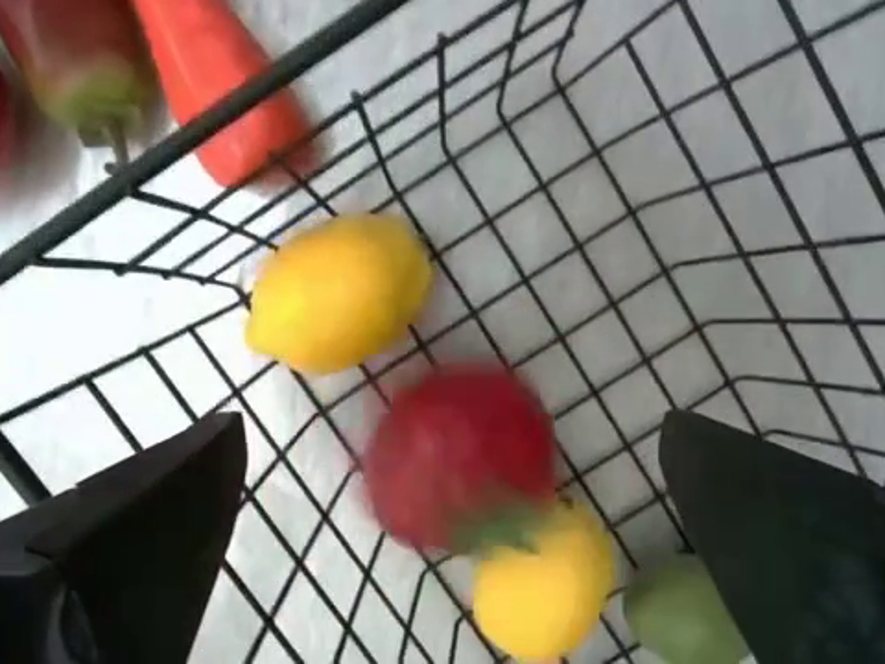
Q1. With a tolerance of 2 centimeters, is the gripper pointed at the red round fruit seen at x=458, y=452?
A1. no

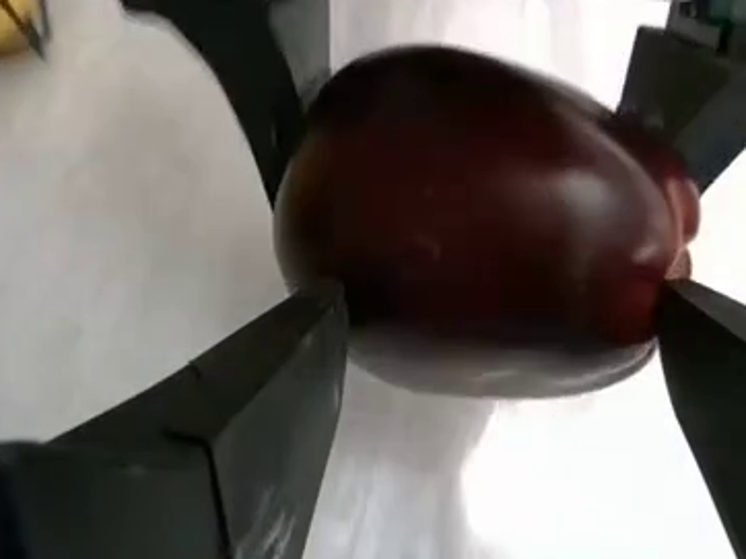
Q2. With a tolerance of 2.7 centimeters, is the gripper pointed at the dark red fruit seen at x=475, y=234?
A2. yes

